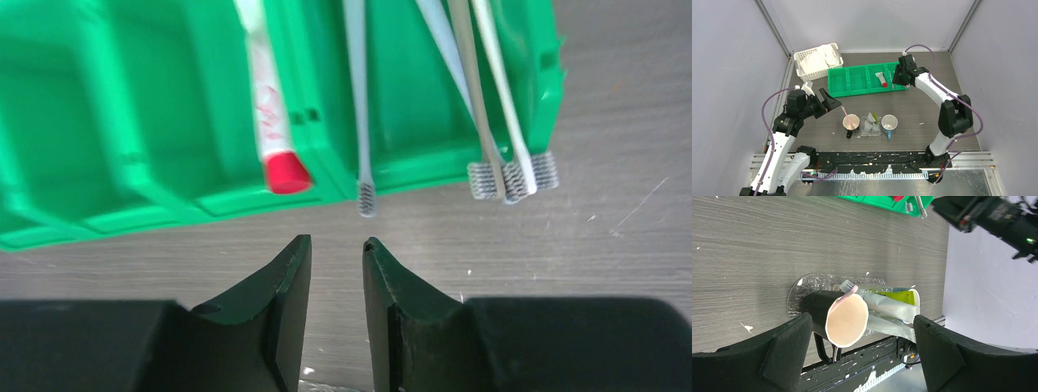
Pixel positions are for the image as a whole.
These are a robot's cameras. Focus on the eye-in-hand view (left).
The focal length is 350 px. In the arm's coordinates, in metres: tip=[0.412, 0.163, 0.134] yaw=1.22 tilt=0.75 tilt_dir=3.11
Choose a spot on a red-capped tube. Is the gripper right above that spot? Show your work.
Red-capped tube: at (265, 106)
Spot straight below the gripper: (365, 214)
Gap right in the picture ≈ -0.064 m
Gap up in the picture ≈ 0.063 m
Picture right, in the arm's axes = (cos(yaw), sin(yaw)) = (cos(1.22), sin(1.22)) = (0.344, 0.939)
Picture up, in the arm's axes = (-sin(yaw), cos(yaw)) = (-0.939, 0.344)
Move = gap right × picture right + gap up × picture up = -0.064 × (0.344, 0.939) + 0.063 × (-0.939, 0.344) = (-0.081, -0.038) m
New position = tip + move = (0.412, 0.163) + (-0.081, -0.038) = (0.331, 0.125) m
Distance to move = √((-0.081)² + (-0.038)²) = 0.089 m
Lined up (within 0.02 m)? 0.089 ≥ 0.02, so no
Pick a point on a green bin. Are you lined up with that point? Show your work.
Green bin: at (122, 123)
Spot straight below the gripper: (365, 214)
Gap right in the picture ≈ -0.149 m
Gap up in the picture ≈ 0.053 m
Picture right, in the arm's axes = (cos(yaw), sin(yaw)) = (cos(1.22), sin(1.22)) = (0.344, 0.939)
Picture up, in the arm's axes = (-sin(yaw), cos(yaw)) = (-0.939, 0.344)
Move = gap right × picture right + gap up × picture up = -0.149 × (0.344, 0.939) + 0.053 × (-0.939, 0.344) = (-0.101, -0.122) m
New position = tip + move = (0.412, 0.163) + (-0.101, -0.122) = (0.311, 0.041) m
Distance to move = √((-0.101)² + (-0.122)²) = 0.158 m
Lined up (within 0.02 m)? 0.158 ≥ 0.02, so no
